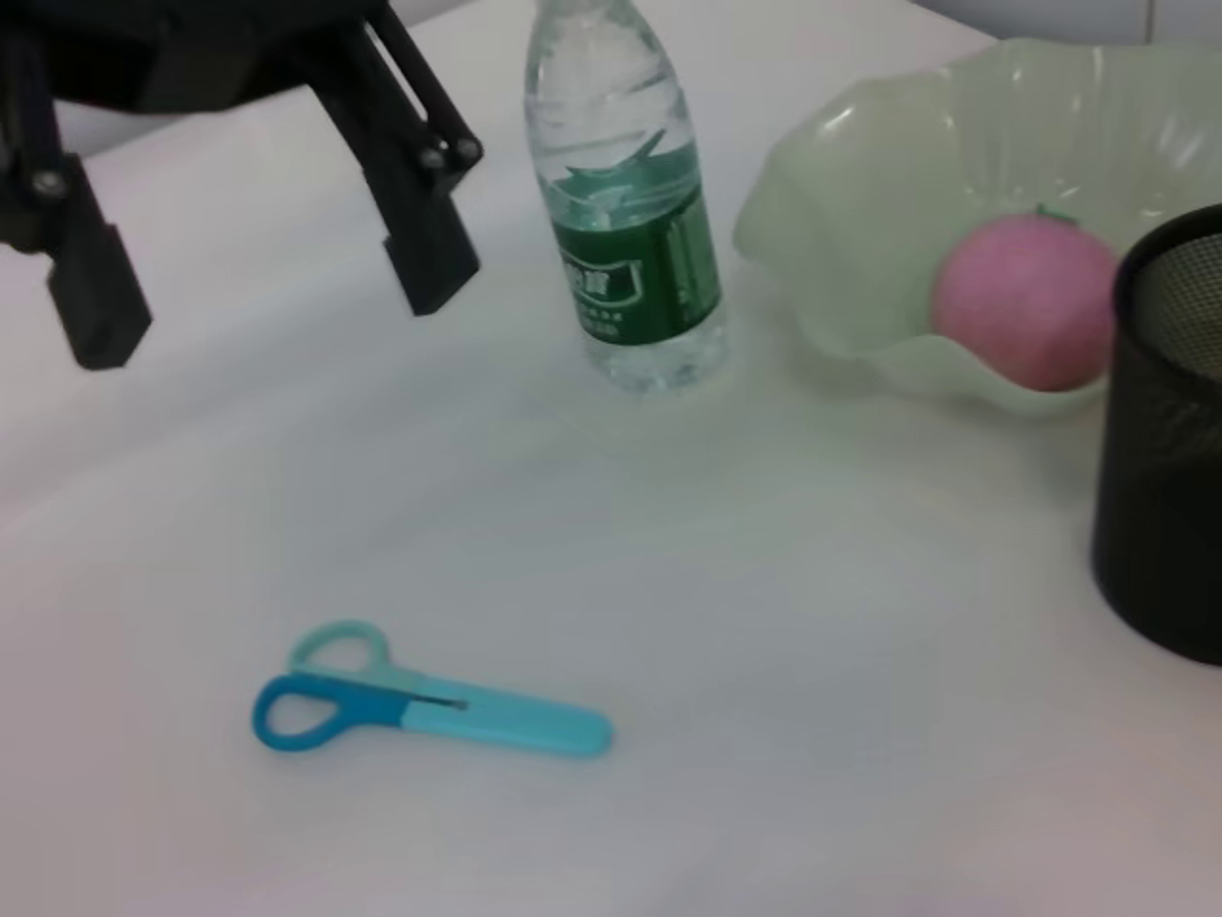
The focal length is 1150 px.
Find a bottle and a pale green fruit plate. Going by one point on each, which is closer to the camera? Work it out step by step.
Bottle: pixel (608, 123), depth ~ 39.2 cm
Pale green fruit plate: pixel (1096, 134), depth ~ 48.6 cm
Compare the depths: 39.2 < 48.6
Answer: bottle
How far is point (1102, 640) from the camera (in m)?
0.346
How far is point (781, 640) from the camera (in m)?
0.369
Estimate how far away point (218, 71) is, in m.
0.295
